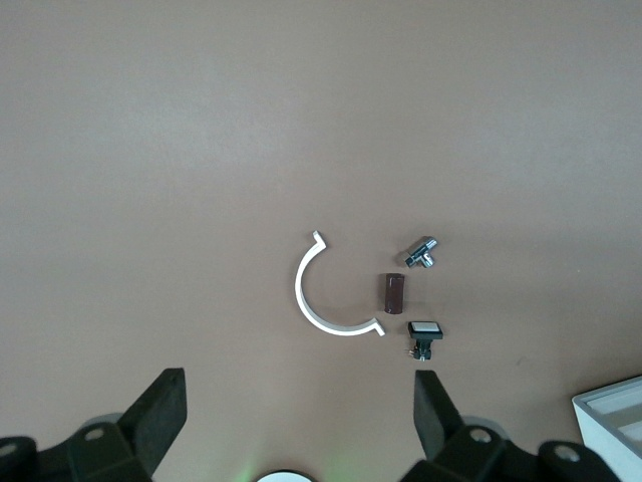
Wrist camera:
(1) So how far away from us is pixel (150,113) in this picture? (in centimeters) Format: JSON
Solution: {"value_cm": 59.4}
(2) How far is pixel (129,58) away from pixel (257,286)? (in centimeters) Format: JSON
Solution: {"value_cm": 39.8}
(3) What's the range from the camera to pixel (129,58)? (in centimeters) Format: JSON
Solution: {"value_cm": 58.0}
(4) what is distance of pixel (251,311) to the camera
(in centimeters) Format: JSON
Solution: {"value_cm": 64.6}
